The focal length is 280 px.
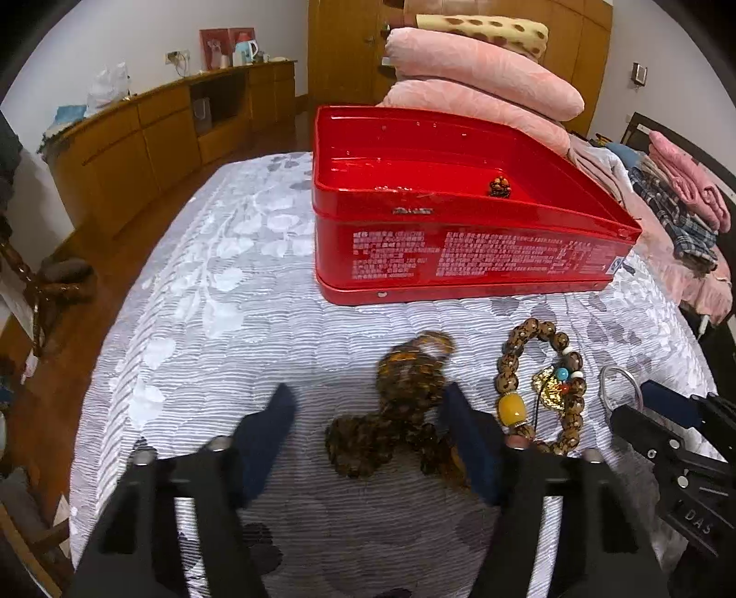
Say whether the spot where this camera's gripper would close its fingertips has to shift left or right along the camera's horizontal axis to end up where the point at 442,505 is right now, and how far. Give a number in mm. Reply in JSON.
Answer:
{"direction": "right", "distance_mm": 30}

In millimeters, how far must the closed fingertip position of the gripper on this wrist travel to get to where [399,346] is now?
25

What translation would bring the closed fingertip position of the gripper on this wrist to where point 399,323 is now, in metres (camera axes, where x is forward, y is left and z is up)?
(0.019, -0.017, 0.029)

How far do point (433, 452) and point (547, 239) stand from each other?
125mm

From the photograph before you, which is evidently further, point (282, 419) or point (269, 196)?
point (269, 196)

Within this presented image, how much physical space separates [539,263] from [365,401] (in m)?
0.127

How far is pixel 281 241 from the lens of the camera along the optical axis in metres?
0.186

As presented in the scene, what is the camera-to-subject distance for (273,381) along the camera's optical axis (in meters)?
0.122

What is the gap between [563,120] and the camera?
0.595 m

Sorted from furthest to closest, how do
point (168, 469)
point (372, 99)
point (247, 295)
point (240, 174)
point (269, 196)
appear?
1. point (372, 99)
2. point (240, 174)
3. point (269, 196)
4. point (247, 295)
5. point (168, 469)

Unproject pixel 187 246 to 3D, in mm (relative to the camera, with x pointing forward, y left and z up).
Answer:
(179, 137, 51)

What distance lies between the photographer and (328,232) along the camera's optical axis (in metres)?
0.119

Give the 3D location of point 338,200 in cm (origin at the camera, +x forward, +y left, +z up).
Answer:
(10.5, 1.2, 4.4)

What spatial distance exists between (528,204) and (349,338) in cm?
11.1

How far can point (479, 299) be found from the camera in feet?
0.537

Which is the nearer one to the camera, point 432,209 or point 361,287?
point 432,209

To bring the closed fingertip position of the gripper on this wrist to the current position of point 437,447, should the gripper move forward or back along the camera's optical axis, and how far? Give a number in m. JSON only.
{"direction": "back", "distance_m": 0.029}

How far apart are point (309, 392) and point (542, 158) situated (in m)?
0.327

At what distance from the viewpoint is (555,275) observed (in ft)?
0.515

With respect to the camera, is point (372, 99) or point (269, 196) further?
point (372, 99)

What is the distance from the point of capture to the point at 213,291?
0.154 meters

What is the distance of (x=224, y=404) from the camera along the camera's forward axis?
0.112 metres

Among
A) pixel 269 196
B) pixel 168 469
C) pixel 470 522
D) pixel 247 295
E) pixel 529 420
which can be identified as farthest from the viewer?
pixel 269 196

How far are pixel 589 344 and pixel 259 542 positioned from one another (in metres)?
0.214

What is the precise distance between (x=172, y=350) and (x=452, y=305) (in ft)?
0.526

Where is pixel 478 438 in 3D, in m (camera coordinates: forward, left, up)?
(0.078, -0.034, -0.039)

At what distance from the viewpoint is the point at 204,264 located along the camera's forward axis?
0.549 feet
